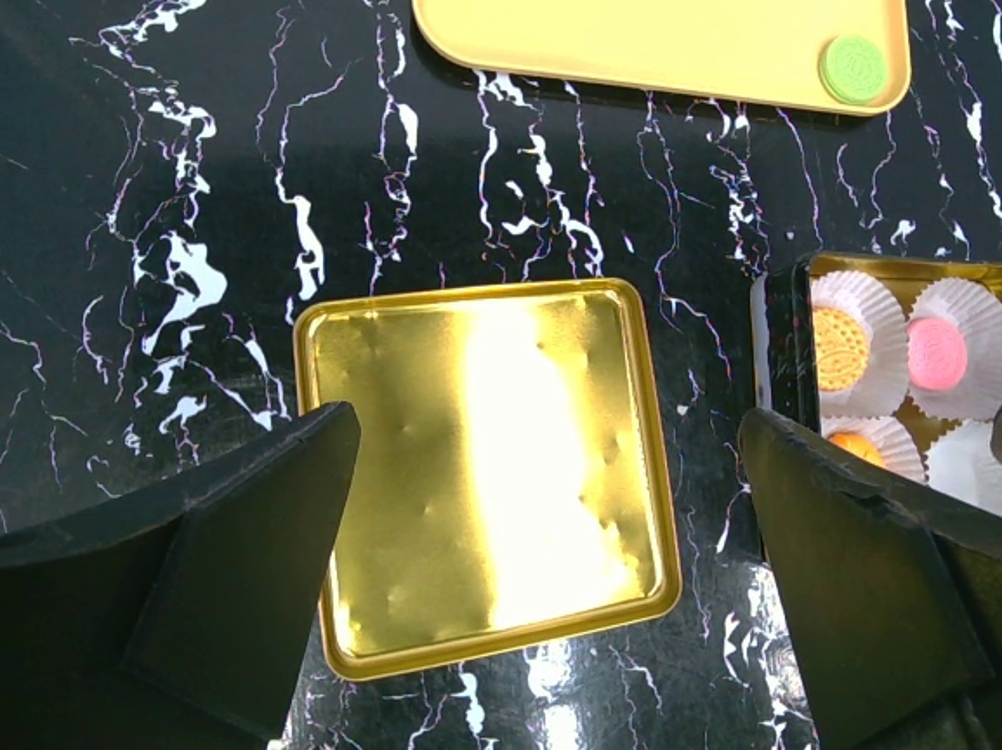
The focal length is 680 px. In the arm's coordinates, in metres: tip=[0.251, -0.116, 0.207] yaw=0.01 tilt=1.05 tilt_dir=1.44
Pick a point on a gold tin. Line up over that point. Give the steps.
Gold tin: pixel (507, 523)
Spot straight below the gripper: (457, 440)
Offset right in the picture ≈ 0.027 m
Offset up in the picture ≈ -0.040 m
Picture right, in the arm's axes = (cos(yaw), sin(yaw)) = (cos(0.01), sin(0.01)) = (1.000, 0.010)
Picture up, in the arm's axes = (-sin(yaw), cos(yaw)) = (-0.010, 1.000)
Move = offset right × picture right + offset up × picture up = 0.027 × (1.000, 0.010) + (-0.040) × (-0.010, 1.000) = (0.027, -0.040) m
Goal = tip + move = (0.251, -0.116) + (0.027, -0.040) = (0.278, -0.156) m
Distance to move = √(0.027² + (-0.040)²) = 0.048 m
Lined up to begin with (within 0.02 m)? 0.048 ≥ 0.02, so no
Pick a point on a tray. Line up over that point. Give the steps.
Tray: pixel (726, 7)
Spot straight below the gripper: (457, 440)
Offset right in the picture ≈ 0.152 m
Offset up in the picture ≈ 0.262 m
Picture right, in the arm's axes = (cos(yaw), sin(yaw)) = (cos(0.01), sin(0.01)) = (1.000, 0.010)
Picture up, in the arm's axes = (-sin(yaw), cos(yaw)) = (-0.010, 1.000)
Move = offset right × picture right + offset up × picture up = 0.152 × (1.000, 0.010) + 0.262 × (-0.010, 1.000) = (0.149, 0.264) m
Goal = tip + move = (0.251, -0.116) + (0.149, 0.264) = (0.400, 0.148) m
Distance to move = √(0.149² + 0.264²) = 0.303 m
Lined up to begin with (within 0.02 m)? 0.303 ≥ 0.02, so no
